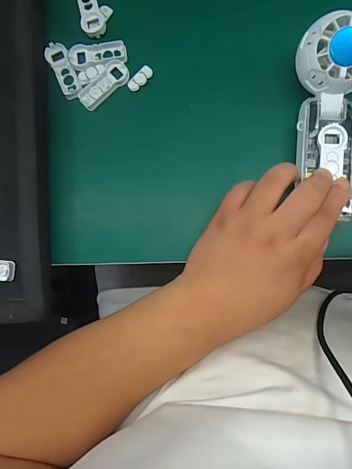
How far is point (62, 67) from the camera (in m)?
0.311
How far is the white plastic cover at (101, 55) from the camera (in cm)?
31.5
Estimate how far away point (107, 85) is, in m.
0.310
